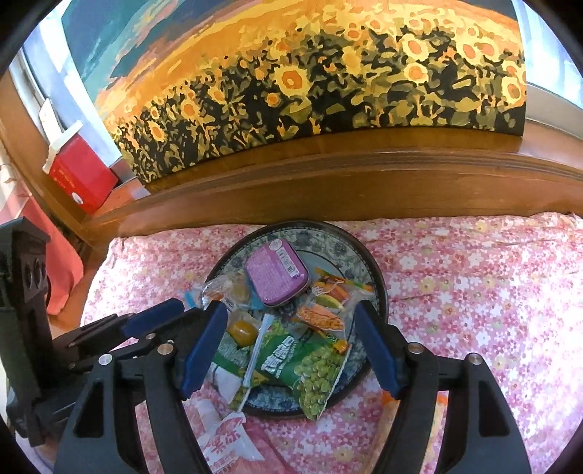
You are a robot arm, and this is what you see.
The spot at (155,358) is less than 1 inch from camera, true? no
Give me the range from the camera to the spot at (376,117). Estimated at 6.1 inches.
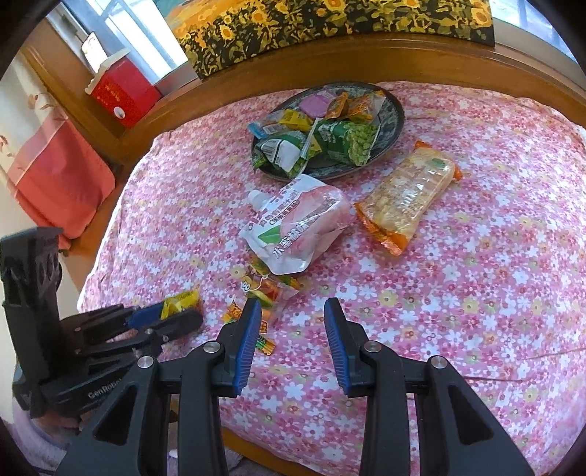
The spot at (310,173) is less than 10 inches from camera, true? yes
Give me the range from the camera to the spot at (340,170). Estimated at 7.5 inches.
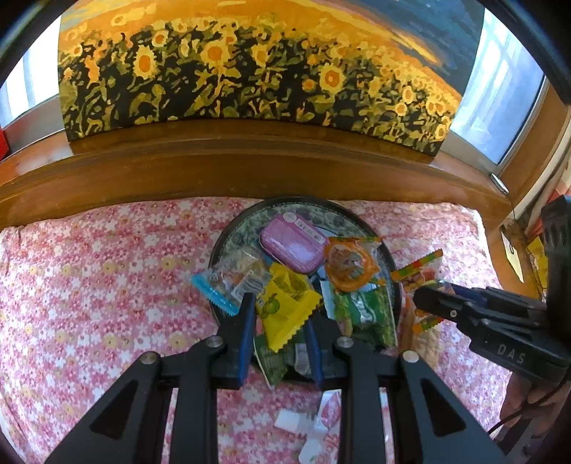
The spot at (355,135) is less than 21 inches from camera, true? yes
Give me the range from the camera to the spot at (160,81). Estimated at 5.2 inches.
